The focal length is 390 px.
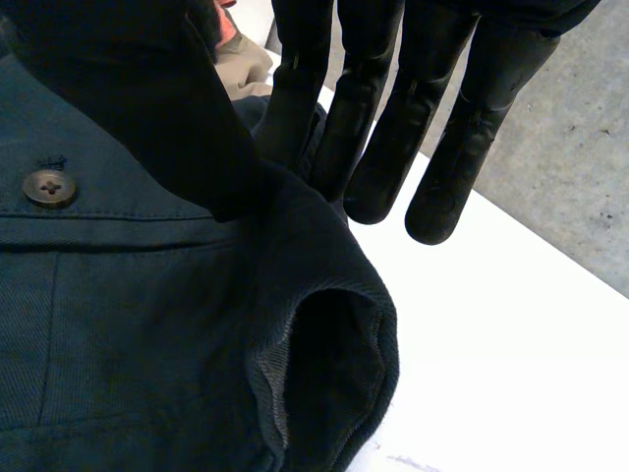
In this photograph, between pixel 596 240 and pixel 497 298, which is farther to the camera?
pixel 596 240

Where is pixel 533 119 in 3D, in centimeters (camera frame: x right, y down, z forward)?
(33.6, -17.2, 58.2)

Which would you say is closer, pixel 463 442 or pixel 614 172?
pixel 463 442

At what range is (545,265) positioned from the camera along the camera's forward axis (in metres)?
0.499

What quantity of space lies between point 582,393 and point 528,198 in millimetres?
374

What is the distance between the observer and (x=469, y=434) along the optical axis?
8.94 inches

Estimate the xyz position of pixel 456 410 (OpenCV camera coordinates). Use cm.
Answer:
(9.0, 11.0, 23.8)

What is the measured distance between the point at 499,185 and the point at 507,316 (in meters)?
0.342

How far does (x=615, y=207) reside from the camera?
531 millimetres

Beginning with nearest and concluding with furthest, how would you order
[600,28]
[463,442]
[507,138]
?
[463,442], [600,28], [507,138]

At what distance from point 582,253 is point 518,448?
1.452ft

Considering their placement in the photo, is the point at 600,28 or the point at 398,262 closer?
the point at 398,262

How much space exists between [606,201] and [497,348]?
0.377m

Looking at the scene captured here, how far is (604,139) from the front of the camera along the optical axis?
1.729 ft

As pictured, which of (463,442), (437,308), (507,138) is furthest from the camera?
(507,138)

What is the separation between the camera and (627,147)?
0.513 meters

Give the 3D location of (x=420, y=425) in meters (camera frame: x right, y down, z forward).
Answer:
(0.062, 0.109, 0.218)

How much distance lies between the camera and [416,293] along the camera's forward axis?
322 millimetres

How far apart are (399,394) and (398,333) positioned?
2.01 inches

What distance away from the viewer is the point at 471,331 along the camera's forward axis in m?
0.311

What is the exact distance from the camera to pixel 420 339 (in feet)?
0.913

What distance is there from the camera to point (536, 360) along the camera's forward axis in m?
0.315

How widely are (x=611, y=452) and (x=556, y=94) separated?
18.99 inches
